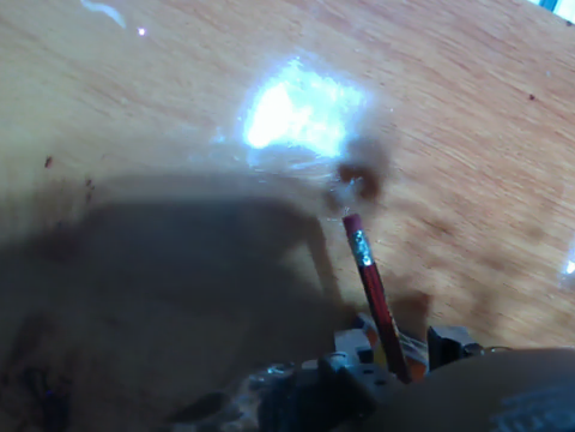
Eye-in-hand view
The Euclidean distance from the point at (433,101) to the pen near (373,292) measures 0.109 m.
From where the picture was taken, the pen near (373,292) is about 0.211 m away.
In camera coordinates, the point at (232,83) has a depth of 0.255 m.
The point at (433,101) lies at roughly 0.266 m from the camera.
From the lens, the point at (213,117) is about 0.255 m away.
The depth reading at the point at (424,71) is 0.264 m.
